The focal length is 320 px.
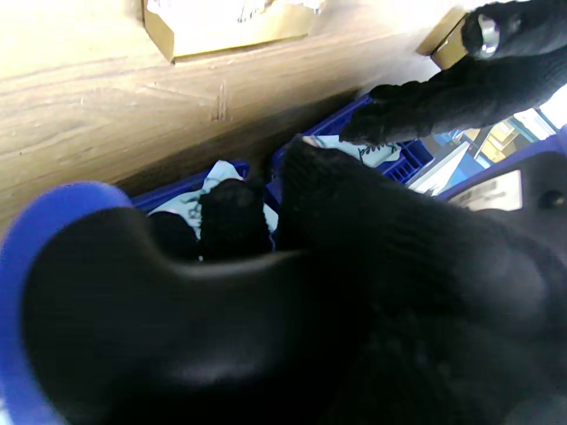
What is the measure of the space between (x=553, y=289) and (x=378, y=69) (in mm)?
446

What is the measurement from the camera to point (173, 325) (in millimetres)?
65

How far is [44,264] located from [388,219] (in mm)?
75

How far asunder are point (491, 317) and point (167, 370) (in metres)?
0.063

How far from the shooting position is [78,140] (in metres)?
0.221

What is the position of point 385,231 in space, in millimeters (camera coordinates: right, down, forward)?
(23, 4, 73)

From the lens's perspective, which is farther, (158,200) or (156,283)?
(158,200)

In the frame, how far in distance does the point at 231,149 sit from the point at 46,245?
1.001ft

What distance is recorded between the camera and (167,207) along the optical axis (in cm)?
32.4

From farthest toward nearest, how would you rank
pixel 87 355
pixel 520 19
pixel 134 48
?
pixel 134 48
pixel 520 19
pixel 87 355

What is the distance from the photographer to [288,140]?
1.451 feet

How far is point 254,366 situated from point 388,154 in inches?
16.94

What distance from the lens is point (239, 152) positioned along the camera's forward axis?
38.1 centimetres

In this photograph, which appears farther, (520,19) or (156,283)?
(520,19)

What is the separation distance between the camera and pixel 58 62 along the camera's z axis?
17.0 centimetres

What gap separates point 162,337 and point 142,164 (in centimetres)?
25.5

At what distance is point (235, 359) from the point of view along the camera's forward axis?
65 millimetres

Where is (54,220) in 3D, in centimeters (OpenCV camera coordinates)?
(-5.1, 0.2, 7.2)

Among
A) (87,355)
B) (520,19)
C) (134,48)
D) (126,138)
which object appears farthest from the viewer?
(126,138)

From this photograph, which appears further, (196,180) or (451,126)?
(196,180)

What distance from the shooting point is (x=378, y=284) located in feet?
0.233

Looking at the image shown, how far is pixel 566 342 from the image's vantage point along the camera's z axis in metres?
0.062

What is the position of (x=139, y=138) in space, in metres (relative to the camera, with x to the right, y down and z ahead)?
(-0.114, -0.059, 0.257)
